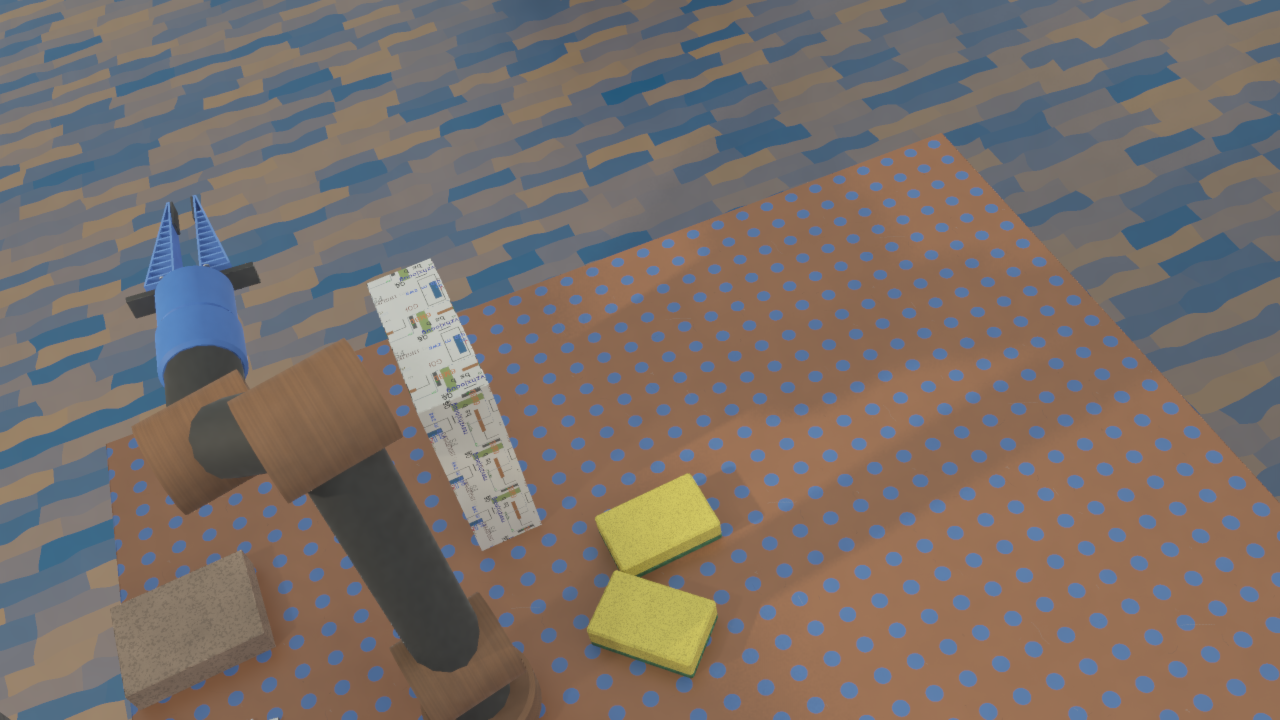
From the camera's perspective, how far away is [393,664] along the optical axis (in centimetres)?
100.5

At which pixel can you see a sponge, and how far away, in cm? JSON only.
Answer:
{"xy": [653, 623], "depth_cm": 96.7}

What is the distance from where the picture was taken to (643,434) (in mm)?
1123

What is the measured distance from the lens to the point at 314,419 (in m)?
0.681

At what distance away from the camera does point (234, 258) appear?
2.486 meters

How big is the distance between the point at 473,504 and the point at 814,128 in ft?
5.577

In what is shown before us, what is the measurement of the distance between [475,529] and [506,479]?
0.066m

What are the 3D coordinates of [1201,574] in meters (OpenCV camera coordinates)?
(0.463, 0.177, 0.959)

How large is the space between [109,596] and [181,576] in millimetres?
1034

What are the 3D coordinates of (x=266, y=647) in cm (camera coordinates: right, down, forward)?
(-32.9, 25.3, 102.4)

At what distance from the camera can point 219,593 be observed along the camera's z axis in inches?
40.91

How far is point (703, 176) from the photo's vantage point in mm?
2454

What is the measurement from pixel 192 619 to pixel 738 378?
550 millimetres

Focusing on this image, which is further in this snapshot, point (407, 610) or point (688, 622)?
point (688, 622)

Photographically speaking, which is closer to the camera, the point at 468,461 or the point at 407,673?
the point at 407,673

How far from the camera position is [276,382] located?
2.278 feet

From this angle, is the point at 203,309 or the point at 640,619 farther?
the point at 640,619

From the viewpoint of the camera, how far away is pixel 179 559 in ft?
3.619
